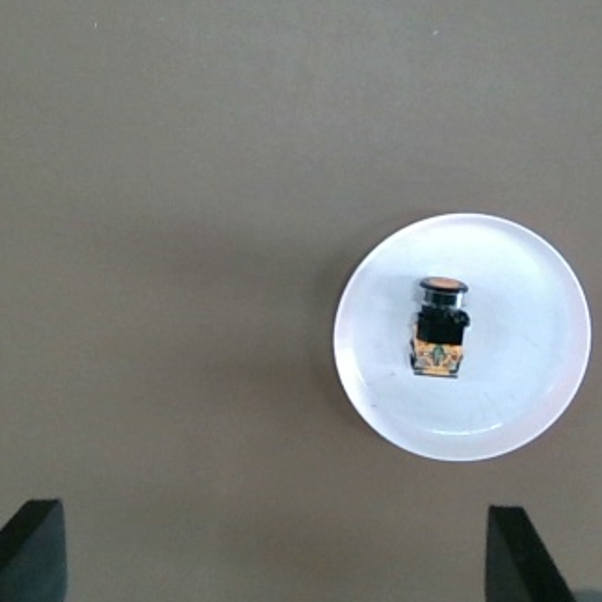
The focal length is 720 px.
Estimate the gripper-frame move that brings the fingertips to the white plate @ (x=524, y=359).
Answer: 0.159 m to the right, 0.056 m down, 0.364 m forward
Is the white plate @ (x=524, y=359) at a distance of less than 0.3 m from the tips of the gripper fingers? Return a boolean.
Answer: false
